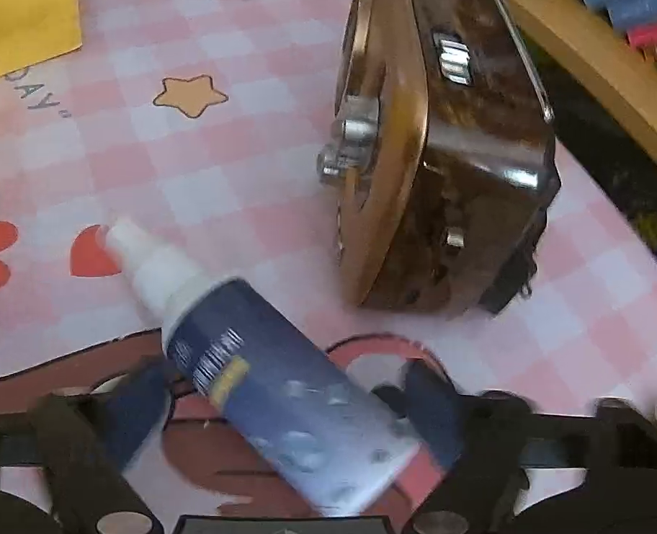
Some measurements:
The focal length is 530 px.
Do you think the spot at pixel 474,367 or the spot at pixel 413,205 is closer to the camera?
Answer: the spot at pixel 413,205
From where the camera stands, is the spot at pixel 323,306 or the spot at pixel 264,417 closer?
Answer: the spot at pixel 264,417
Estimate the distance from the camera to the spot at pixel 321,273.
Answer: roughly 0.198 m
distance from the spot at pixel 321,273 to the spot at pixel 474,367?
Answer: roughly 0.065 m
